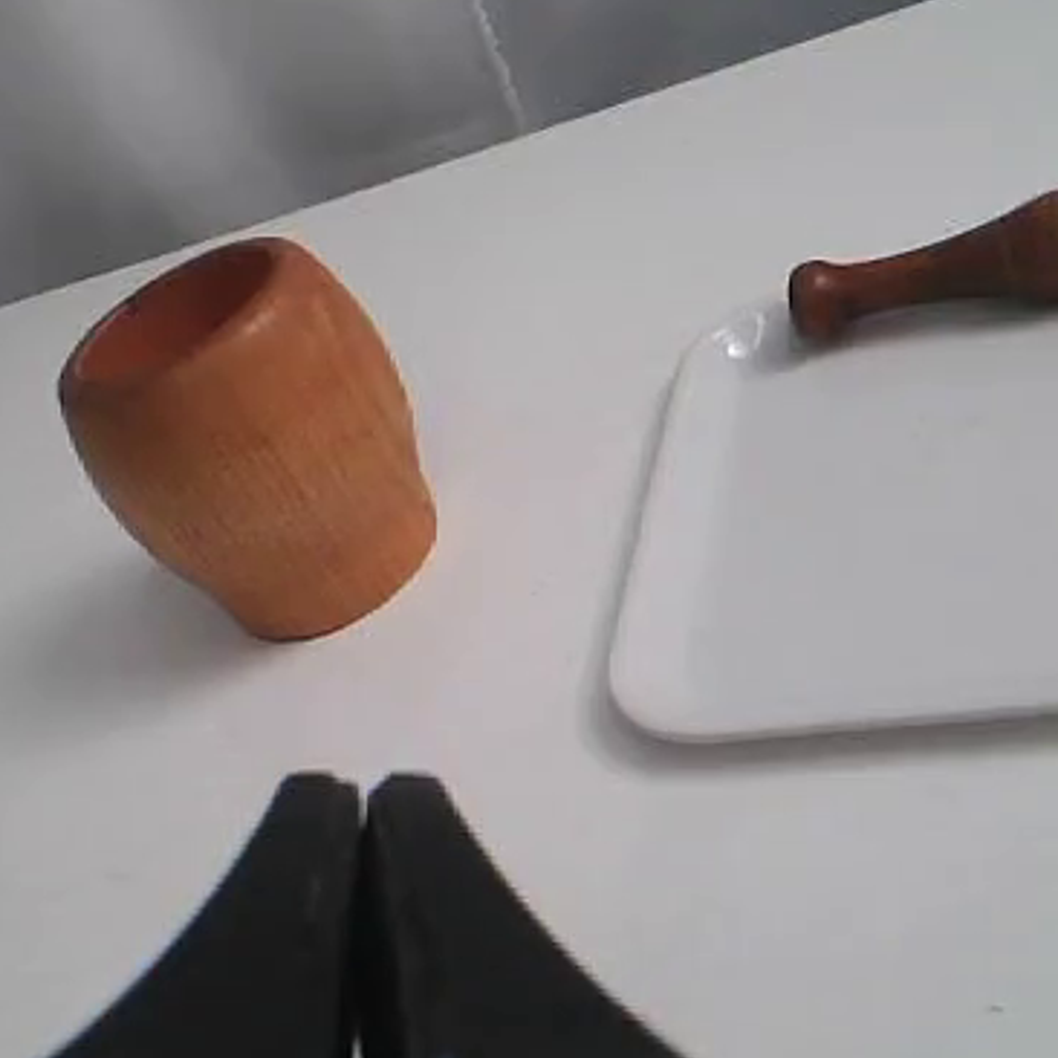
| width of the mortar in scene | 9.8 cm |
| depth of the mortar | 40.8 cm |
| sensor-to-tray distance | 38.1 cm |
